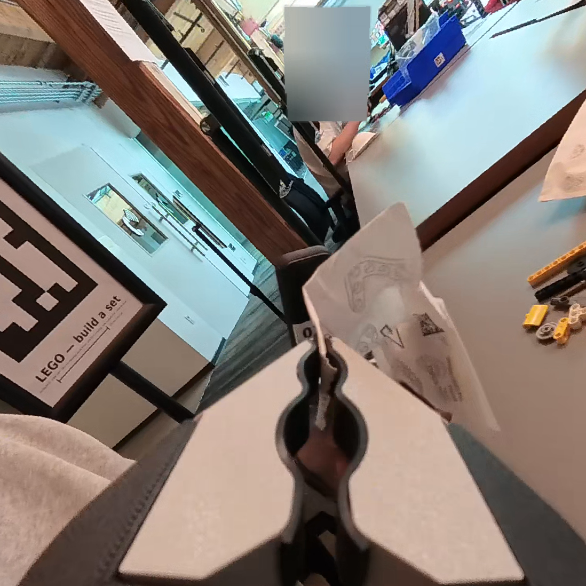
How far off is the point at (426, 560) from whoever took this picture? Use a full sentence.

The distance from the camera to the point at (426, 560) is 5.8 centimetres.

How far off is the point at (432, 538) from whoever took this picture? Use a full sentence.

The distance from the camera to the point at (432, 538) is 6.2 centimetres.

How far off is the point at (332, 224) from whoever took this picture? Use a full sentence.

The distance from the camera to the point at (332, 224) is 275.4 centimetres.

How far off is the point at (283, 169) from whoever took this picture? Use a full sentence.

The distance from the camera to the point at (283, 169) is 73.0 centimetres.

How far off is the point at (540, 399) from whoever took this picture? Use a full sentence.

The distance from the camera to the point at (540, 399) is 30.5 centimetres.

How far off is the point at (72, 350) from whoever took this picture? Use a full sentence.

The distance from the camera to the point at (72, 350) is 60.1 centimetres.

